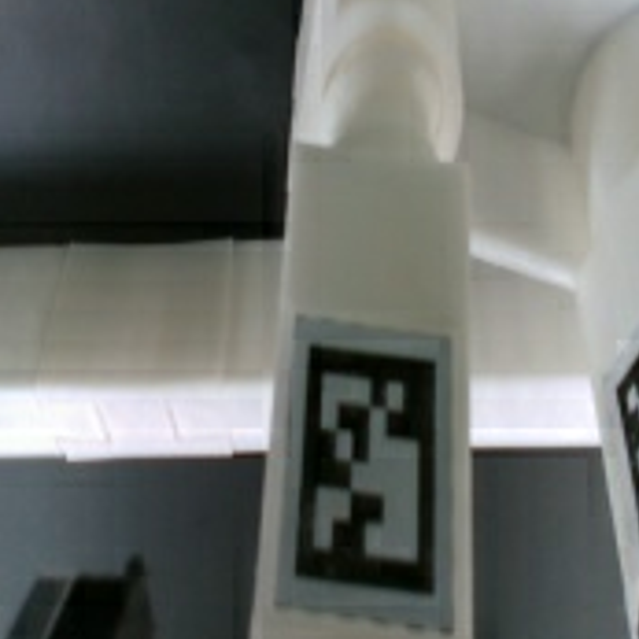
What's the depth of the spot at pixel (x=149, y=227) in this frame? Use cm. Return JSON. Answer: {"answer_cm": 17.5}
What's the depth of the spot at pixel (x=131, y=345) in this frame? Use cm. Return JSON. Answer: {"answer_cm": 16.1}
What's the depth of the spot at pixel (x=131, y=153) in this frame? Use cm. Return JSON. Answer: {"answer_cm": 16.3}
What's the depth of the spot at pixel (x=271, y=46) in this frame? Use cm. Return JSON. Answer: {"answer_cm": 14.5}
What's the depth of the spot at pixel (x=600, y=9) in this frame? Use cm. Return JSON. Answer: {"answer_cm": 13.4}
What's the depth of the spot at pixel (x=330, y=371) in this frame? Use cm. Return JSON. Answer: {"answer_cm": 8.6}
